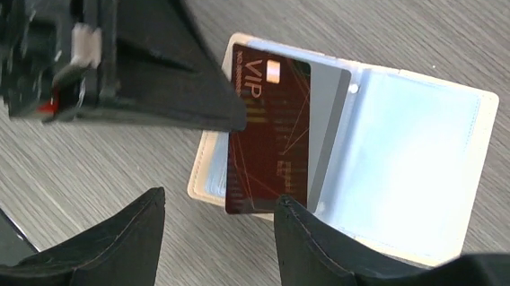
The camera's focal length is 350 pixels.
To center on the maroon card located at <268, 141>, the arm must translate right.
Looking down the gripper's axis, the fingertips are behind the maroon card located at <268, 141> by 4.5 cm.
